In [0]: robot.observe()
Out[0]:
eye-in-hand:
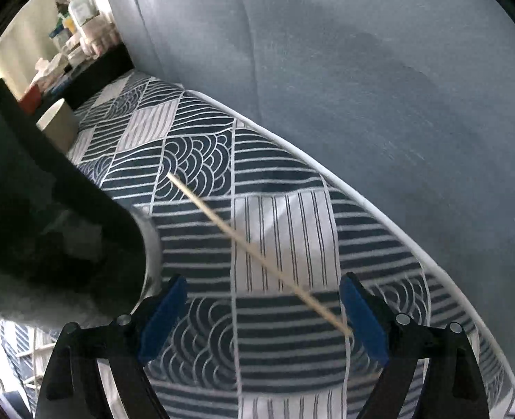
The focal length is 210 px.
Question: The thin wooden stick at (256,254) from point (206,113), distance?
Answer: 0.161 m.

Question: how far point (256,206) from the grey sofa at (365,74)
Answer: 0.116 m.

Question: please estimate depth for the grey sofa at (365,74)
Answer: 0.076 m.

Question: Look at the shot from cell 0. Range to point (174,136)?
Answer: 0.202 m.

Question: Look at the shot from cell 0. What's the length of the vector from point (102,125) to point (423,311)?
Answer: 0.436 m.

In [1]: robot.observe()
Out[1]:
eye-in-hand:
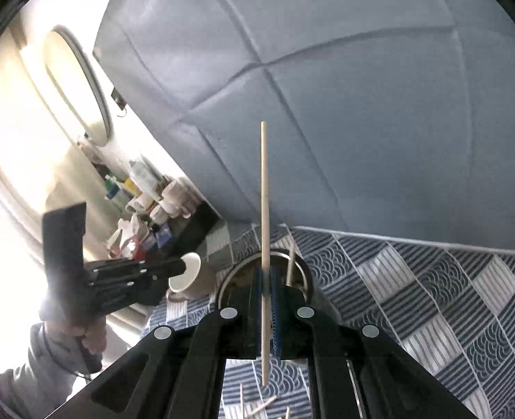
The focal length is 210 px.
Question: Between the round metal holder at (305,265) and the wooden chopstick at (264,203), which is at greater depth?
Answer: The round metal holder.

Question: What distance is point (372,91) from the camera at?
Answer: 0.160 m.

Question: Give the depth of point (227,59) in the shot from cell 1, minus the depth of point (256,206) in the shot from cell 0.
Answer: 0.052 m.

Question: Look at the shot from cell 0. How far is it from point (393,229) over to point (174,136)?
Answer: 0.222 m.

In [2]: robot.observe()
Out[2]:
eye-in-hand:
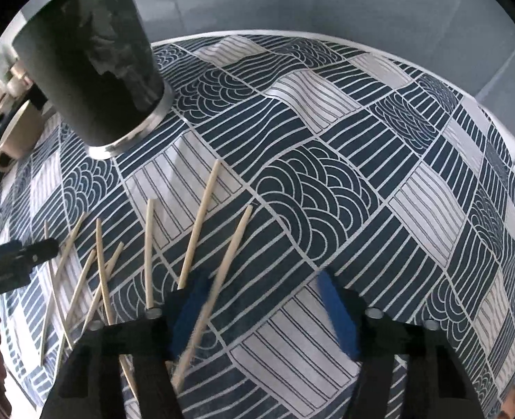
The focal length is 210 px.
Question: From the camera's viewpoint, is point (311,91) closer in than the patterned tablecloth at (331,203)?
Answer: No.

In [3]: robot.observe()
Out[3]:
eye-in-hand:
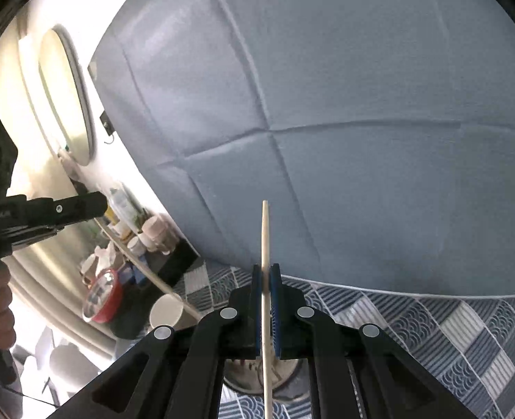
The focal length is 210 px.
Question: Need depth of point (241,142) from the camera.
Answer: 0.258 m.

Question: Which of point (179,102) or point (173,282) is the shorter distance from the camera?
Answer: Point (179,102).

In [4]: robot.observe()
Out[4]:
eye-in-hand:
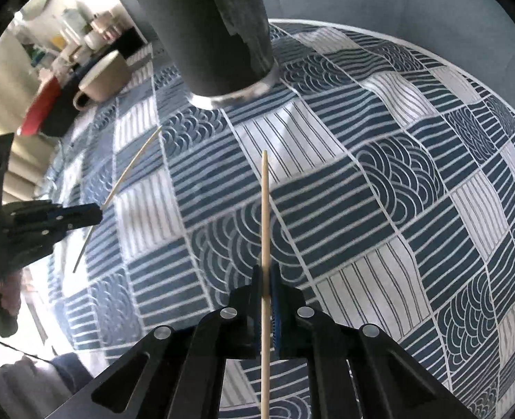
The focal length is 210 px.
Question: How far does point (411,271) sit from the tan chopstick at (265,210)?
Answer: 0.116 m.

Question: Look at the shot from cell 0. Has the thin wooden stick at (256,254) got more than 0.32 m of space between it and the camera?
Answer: No.

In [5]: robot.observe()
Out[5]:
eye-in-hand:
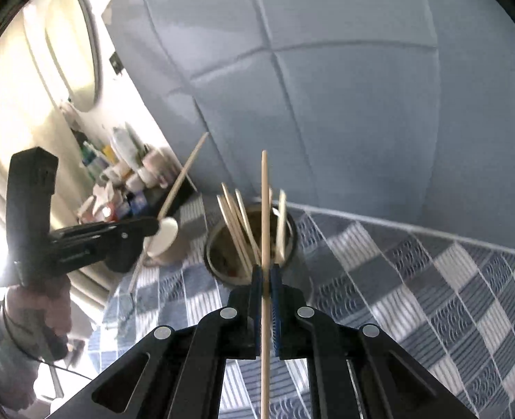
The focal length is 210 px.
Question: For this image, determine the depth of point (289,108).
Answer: 0.282 m.

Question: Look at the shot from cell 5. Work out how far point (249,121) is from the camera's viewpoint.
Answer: 0.339 m.

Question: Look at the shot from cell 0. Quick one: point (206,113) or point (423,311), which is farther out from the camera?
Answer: Point (206,113).

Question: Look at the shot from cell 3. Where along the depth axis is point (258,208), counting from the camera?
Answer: 0.329 m.

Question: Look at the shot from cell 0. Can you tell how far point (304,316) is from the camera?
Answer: 0.124 m.

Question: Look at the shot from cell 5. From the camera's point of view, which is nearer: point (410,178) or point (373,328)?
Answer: Point (373,328).

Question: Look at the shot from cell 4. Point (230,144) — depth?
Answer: 0.186 m.

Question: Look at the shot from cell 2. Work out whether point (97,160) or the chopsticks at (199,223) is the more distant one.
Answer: Point (97,160).

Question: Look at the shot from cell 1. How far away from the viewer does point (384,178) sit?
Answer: 0.233 m.

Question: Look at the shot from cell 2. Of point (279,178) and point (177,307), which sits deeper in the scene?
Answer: Point (279,178).

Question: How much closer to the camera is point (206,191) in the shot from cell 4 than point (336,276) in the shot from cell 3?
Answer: 0.185 m.

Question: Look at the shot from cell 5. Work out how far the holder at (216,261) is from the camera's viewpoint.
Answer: 0.236 m.

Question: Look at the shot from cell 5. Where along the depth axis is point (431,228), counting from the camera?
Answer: 0.290 m.

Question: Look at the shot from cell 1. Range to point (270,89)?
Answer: 0.222 m.

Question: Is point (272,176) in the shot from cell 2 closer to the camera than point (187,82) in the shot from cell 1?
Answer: Yes.

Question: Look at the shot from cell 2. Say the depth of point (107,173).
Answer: 0.157 m.

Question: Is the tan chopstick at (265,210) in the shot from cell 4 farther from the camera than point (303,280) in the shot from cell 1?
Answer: No.

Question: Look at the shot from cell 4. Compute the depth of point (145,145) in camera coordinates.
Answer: 0.211 m.

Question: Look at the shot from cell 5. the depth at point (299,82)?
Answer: 0.242 m.

